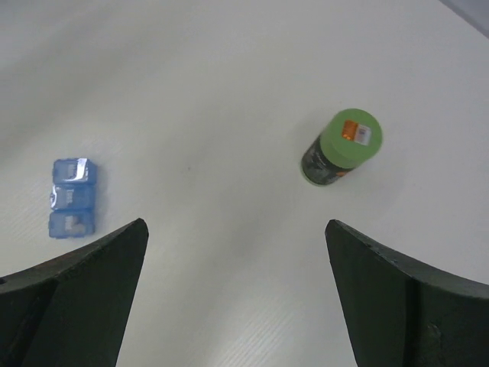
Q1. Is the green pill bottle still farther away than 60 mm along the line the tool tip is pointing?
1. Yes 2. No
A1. 1

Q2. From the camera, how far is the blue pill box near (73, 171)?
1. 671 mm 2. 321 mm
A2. 2

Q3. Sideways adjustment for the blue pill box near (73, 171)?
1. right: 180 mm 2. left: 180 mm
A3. 2

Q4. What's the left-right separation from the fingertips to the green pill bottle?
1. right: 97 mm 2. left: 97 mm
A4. 1

